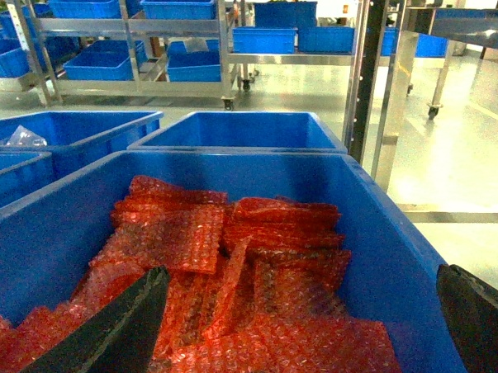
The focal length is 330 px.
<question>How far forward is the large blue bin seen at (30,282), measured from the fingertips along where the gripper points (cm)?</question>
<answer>14.0 cm from the fingertips.</answer>
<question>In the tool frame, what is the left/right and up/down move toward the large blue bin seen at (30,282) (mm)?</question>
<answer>Go 226 mm left and 138 mm down.</answer>
